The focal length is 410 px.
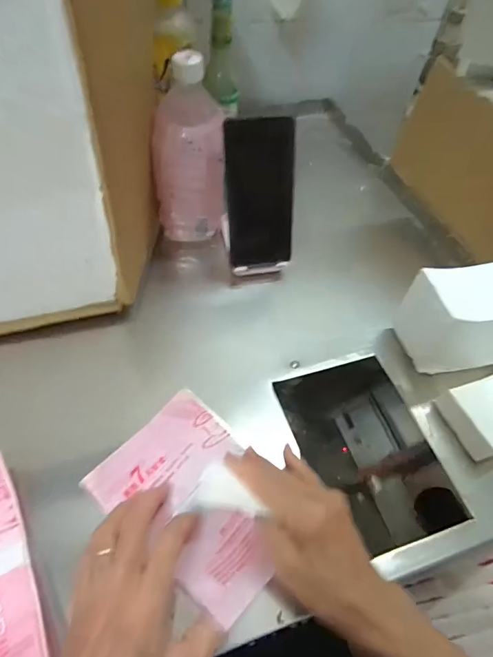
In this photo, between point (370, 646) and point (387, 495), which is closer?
point (370, 646)

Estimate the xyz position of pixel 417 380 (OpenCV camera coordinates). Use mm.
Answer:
(182, 55, 433)

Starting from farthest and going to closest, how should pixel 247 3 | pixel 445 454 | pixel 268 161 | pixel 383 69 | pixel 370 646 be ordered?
1. pixel 383 69
2. pixel 247 3
3. pixel 268 161
4. pixel 445 454
5. pixel 370 646

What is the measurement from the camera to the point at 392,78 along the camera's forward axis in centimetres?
73.8

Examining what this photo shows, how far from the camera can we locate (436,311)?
1.245 feet

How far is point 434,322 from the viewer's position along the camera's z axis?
0.38 m

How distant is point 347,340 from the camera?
51.3 cm

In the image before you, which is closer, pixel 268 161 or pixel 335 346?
pixel 268 161

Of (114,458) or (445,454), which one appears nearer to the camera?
(114,458)

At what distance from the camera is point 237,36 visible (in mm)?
659

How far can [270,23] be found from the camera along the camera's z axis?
64.0cm

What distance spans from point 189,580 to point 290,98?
0.73 meters

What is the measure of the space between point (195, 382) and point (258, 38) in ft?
1.83

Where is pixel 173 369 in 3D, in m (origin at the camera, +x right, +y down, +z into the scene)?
(-0.094, 0.053, 0.527)

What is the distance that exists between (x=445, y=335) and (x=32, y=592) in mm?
387

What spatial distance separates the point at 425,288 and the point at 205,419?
0.803 ft

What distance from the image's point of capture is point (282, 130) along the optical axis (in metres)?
0.42

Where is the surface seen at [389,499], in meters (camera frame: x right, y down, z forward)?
(0.177, 0.212, 0.505)

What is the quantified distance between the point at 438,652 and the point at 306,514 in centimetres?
11.8

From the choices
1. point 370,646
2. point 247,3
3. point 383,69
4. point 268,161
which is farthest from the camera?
point 383,69

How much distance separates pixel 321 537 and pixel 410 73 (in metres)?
0.81

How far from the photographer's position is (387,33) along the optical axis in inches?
26.87

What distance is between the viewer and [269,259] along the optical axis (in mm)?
495
